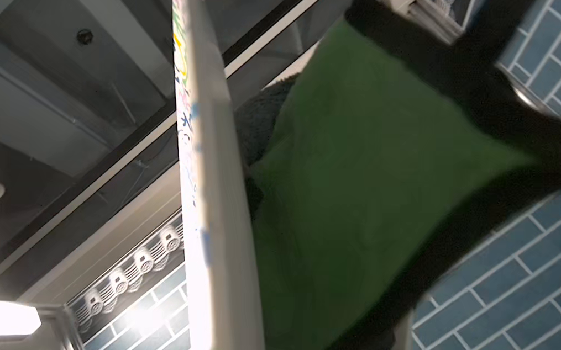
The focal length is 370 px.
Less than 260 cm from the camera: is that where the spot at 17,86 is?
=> Yes.
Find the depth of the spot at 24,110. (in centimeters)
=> 169.7 cm.
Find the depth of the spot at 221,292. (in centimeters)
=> 6.4 cm.
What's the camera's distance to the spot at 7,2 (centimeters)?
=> 142.0 cm.
